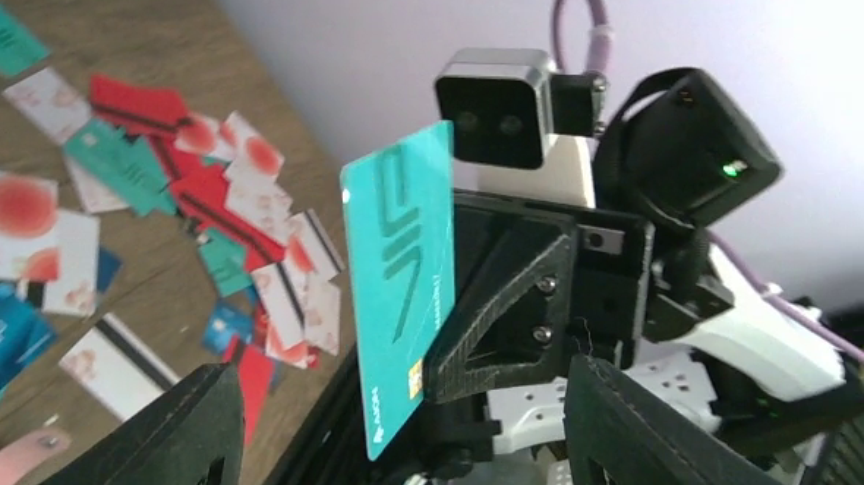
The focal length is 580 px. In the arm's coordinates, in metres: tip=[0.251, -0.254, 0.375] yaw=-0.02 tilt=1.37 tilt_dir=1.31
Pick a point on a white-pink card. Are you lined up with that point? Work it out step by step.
White-pink card: pixel (16, 205)
Going straight down, the gripper lands: below the image
Error right in the image ~ -0.030 m
Error up in the image ~ 0.258 m
Image right, in the arm's axes = (cos(yaw), sin(yaw)) = (cos(-0.02), sin(-0.02)) = (1.000, -0.020)
Image up, in the arm's axes = (-sin(yaw), cos(yaw)) = (0.020, 1.000)
Move = error right * image right + error up * image up = -0.030 * (1.000, -0.020) + 0.258 * (0.020, 1.000) = (-0.025, 0.259) m
Goal = tip + move = (0.251, -0.254) + (-0.025, 0.259) = (0.226, 0.005) m
Distance to move = sqrt((-0.025)**2 + 0.259**2) = 0.260 m
Lined up (within 0.02 m)? 0.260 >= 0.02, so no
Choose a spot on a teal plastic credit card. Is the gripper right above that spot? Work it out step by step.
Teal plastic credit card: pixel (397, 188)
Going straight down, the gripper lands: below the image
Error right in the image ~ 0.008 m
Error up in the image ~ 0.063 m
Image right, in the arm's axes = (cos(yaw), sin(yaw)) = (cos(-0.02), sin(-0.02)) = (1.000, -0.020)
Image up, in the arm's axes = (-sin(yaw), cos(yaw)) = (0.020, 1.000)
Move = error right * image right + error up * image up = 0.008 * (1.000, -0.020) + 0.063 * (0.020, 1.000) = (0.009, 0.063) m
Goal = tip + move = (0.251, -0.254) + (0.009, 0.063) = (0.260, -0.191) m
Distance to move = sqrt(0.009**2 + 0.063**2) = 0.064 m
Lined up (within 0.02 m)? 0.064 >= 0.02, so no
